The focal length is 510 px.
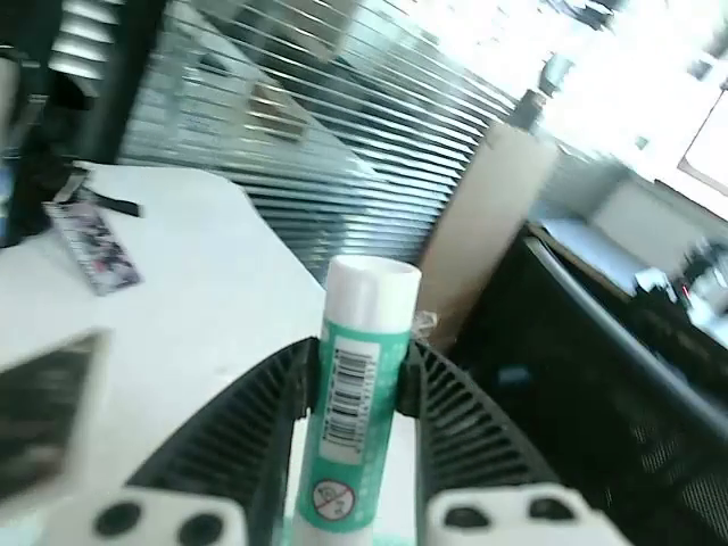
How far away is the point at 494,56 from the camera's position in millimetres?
1075

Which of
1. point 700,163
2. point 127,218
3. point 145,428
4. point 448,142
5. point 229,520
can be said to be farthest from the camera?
point 700,163

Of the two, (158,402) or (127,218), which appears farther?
(127,218)

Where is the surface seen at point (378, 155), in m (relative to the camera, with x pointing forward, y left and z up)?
(1.059, -0.006, 0.244)

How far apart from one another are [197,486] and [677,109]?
221.0cm

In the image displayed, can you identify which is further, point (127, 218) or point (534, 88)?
point (534, 88)

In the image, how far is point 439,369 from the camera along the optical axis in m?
0.120

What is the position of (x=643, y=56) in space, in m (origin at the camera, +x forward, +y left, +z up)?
(1.465, -0.763, 0.618)

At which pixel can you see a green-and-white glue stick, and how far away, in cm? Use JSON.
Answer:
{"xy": [358, 387], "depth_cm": 12.5}

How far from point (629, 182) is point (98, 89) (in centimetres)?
191.4

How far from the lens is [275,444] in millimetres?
94

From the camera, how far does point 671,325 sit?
1.230 meters

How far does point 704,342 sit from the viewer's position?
3.872 feet

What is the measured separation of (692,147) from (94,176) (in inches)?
80.36

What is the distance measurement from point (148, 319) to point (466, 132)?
90.2 cm

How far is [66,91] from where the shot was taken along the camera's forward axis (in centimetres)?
50.2

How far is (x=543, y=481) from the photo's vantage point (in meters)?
0.085

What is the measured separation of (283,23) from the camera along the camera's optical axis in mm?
745
